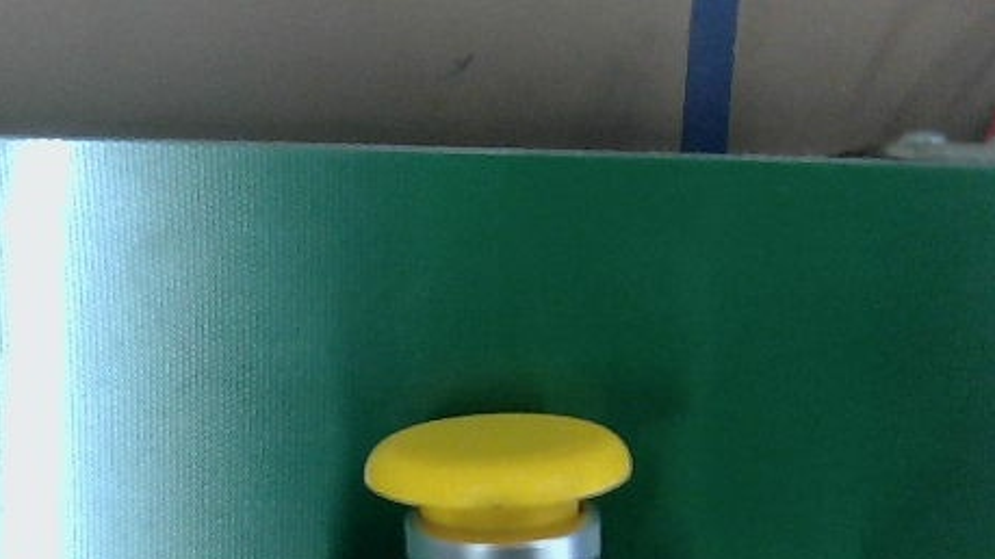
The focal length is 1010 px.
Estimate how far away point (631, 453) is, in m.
0.171
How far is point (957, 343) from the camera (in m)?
0.166
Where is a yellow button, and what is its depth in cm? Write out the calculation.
Location: (490, 477)
Edges: (365, 477), (627, 477)
Apparent size = 627 − 365 = 262 px
True size ≈ 4.0 cm
Distance from the camera = focal length × true size ÷ apparent size = 1010 × 4.0 ÷ 262 = 15.4 cm
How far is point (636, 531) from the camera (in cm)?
17.2
